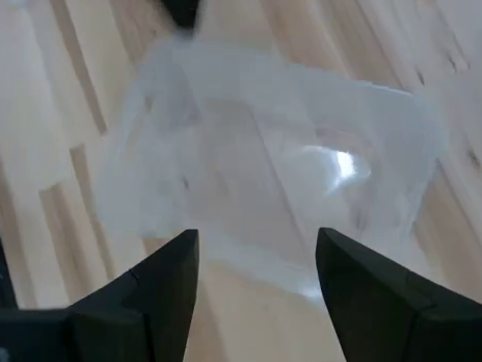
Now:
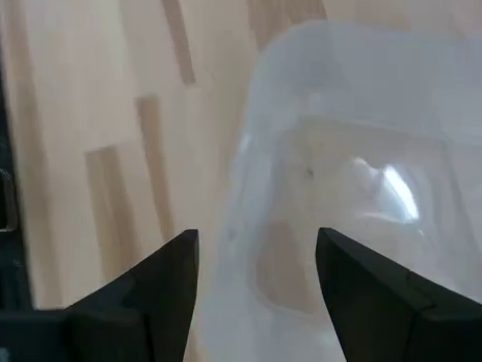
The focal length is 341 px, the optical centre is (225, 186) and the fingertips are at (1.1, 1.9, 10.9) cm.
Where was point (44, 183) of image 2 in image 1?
[14, 216]
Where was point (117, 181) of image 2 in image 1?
[63, 208]
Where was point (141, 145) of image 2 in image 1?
[76, 180]
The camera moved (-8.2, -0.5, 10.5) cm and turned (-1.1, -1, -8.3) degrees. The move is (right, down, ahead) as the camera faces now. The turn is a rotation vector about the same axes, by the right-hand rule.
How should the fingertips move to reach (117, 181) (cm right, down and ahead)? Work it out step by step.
Same point in image 1: (63, 208)
Lens distortion: small
Without the rotation = (63, 208) rotated by (1.1, 1, 8.3) degrees = (69, 178)
Shift in x = 69 - 117 = -48 px
Pixels from centre = 69 - 225 = -156 px
Depth = (focal length * move right - pixels from centre * move ahead) / shift = (341 * (-8.2) - (-156) * 10.5) / (-48) = (-2796.2 - (-1638)) / (-48) = -1158.2 / (-48) = 24.1 cm
Right of the camera = (x - centre x) * depth / focal length = (117 - 225) * 24.1 / 341 = -7.6 cm
Down from the camera = (y - centre y) * depth / focal length = (181 - 186) * 24.1 / 341 = -0.4 cm
Offset = (right, down, depth) - fingertips = (-7.6, -0.4, 24.1) - (1.1, 1.9, 10.9) = (-8.7, -2.3, 13.2) cm
Would the fingertips close on that exact spot? no
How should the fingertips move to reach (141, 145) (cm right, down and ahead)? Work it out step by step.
Same point in image 1: (76, 180)
Lens distortion: small
Without the rotation = (76, 180) rotated by (1.1, 1, 8.3) degrees = (86, 153)
Shift in x = 86 - 141 = -55 px
Pixels from centre = 86 - 225 = -139 px
Depth = (focal length * move right - pixels from centre * move ahead) / shift = (341 * (-8.2) - (-139) * 10.5) / (-55) = (-2796.2 - (-1459.5)) / (-55) = -1336.7 / (-55) = 24.3 cm
Right of the camera = (x - centre x) * depth / focal length = (141 - 225) * 24.3 / 341 = -6.0 cm
Down from the camera = (y - centre y) * depth / focal length = (145 - 186) * 24.3 / 341 = -2.9 cm
Offset = (right, down, depth) - fingertips = (-6.0, -2.9, 24.3) - (1.1, 1.9, 10.9) = (-7.1, -4.8, 13.4) cm
Would the fingertips close on that exact spot? no
